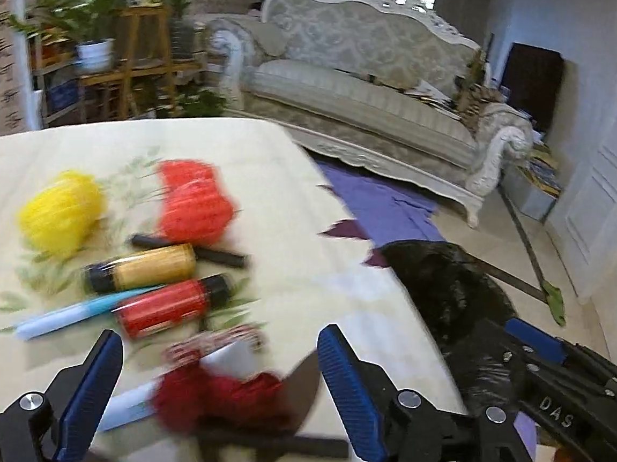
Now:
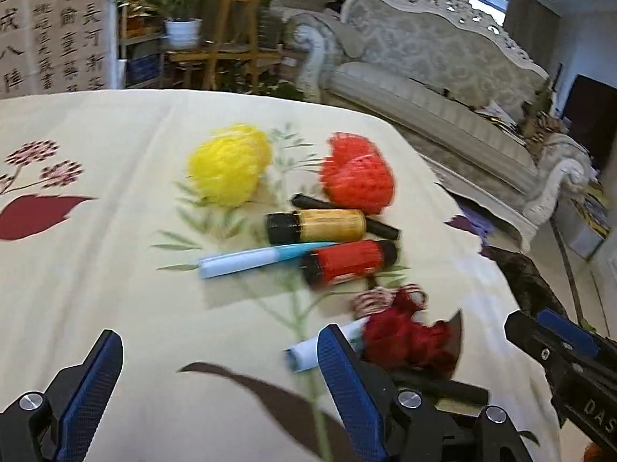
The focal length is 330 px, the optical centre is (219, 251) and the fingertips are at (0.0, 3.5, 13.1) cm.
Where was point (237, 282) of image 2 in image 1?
[55, 340]
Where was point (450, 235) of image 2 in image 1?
[325, 247]
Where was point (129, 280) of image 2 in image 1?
out of view
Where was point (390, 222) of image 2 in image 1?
[240, 247]
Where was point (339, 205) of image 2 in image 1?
[171, 241]
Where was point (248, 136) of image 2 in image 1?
[71, 184]
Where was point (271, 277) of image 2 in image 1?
[92, 330]
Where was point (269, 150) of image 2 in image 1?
[101, 191]
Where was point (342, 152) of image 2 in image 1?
[171, 181]
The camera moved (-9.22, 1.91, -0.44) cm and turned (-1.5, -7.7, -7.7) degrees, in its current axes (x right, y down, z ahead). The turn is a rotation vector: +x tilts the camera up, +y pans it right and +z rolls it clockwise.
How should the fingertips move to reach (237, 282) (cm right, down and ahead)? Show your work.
Match in image 1: (55, 340)
Lens distortion: too large to triangulate
Estimated depth ~ 19.8 cm
Right of the camera = (x - centre x) * depth / focal length = (237 - 219) * 19.8 / 330 = 1.1 cm
Down from the camera = (y - centre y) * depth / focal length = (282 - 251) * 19.8 / 330 = 1.9 cm
From the fingertips = (right, down, depth) - fingertips = (1.1, 1.9, 19.8) - (0.0, 3.5, 13.1) = (1.1, -1.6, 6.7) cm
If I closed now, would that point be between the fingertips? no
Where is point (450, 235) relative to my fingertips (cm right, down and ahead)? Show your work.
Match in image 1: (325, 247)
Lens distortion: too large to triangulate
Estimated depth ~ 25.1 cm
Right of the camera ~ 21.4 cm
Down from the camera ~ -1.5 cm
From the fingertips = (right, down, depth) - fingertips = (21.4, -1.5, 25.1) - (0.0, 3.5, 13.1) = (21.4, -5.0, 12.0) cm
If I closed now, would that point be between the fingertips? no
